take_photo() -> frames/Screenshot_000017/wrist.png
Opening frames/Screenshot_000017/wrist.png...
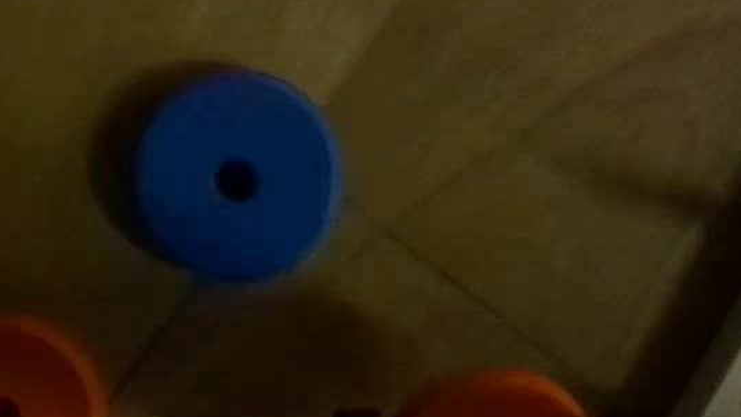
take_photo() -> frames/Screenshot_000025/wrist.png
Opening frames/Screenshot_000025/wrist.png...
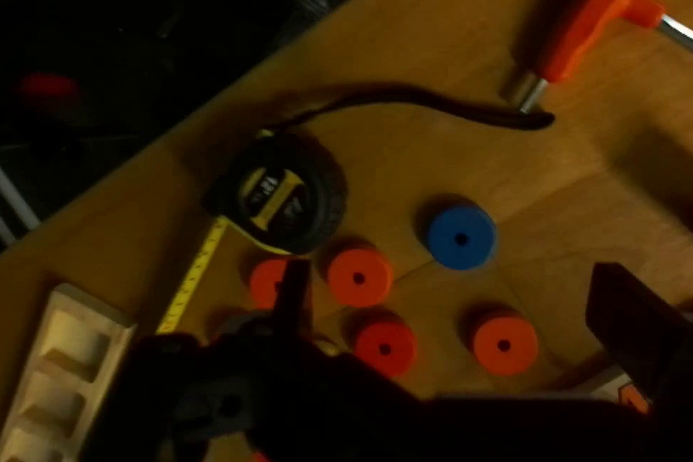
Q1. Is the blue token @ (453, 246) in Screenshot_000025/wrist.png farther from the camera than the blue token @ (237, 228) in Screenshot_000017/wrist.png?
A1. yes

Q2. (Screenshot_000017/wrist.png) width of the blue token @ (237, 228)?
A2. 3.9 centimeters

